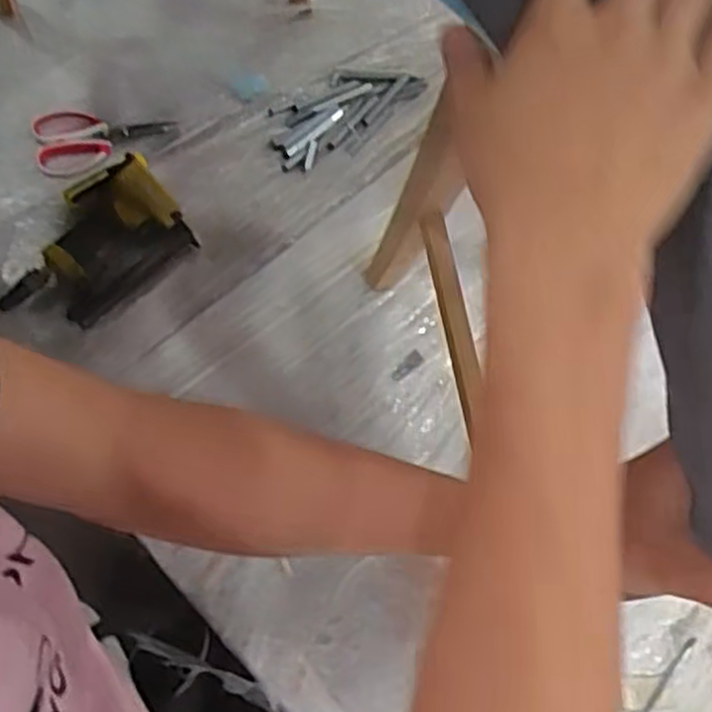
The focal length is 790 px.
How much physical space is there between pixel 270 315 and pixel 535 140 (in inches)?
28.34

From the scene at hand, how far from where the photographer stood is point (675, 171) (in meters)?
0.292

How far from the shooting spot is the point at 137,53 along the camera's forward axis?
3.558 ft

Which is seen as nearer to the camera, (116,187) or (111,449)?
(111,449)

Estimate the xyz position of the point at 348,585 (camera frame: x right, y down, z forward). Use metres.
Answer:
(-0.009, 0.256, 0.886)

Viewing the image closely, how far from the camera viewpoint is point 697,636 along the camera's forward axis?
904mm

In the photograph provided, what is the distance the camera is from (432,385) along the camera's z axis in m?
0.974

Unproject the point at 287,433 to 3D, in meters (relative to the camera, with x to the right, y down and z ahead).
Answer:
(-0.037, 0.042, 0.434)

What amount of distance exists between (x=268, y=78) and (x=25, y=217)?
0.372 m

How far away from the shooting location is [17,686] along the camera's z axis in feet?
0.969

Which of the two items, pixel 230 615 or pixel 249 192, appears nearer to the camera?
pixel 230 615

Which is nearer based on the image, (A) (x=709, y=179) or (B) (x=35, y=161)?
(A) (x=709, y=179)

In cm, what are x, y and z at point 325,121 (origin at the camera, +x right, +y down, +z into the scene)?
(-4.2, -31.8, 106.8)

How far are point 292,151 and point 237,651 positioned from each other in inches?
24.59

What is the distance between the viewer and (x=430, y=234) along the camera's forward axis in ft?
2.557

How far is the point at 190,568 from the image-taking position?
0.873m

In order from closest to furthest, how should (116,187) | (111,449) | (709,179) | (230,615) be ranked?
(709,179)
(111,449)
(230,615)
(116,187)

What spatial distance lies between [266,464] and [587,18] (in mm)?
258

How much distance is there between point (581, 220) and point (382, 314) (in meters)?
0.728

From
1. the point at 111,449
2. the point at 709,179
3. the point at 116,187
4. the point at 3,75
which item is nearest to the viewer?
the point at 709,179

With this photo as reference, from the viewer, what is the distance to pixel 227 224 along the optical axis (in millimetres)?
1017

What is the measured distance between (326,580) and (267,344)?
29.0 centimetres

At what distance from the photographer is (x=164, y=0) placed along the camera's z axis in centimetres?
113.5
